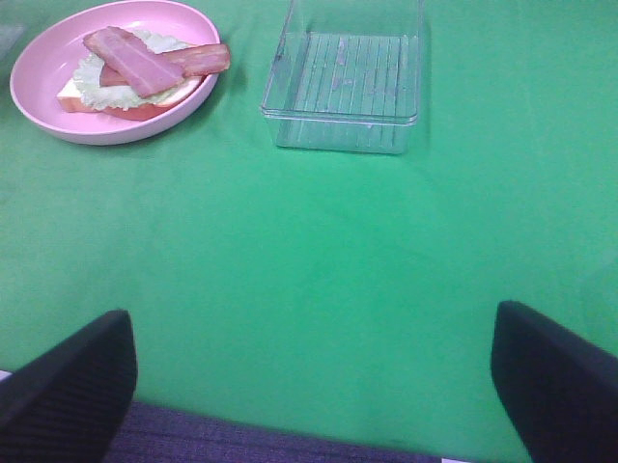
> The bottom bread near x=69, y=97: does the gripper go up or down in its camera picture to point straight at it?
up
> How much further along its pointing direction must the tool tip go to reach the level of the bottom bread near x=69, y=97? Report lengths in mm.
362
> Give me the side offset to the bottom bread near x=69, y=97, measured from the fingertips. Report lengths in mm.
214 to the left
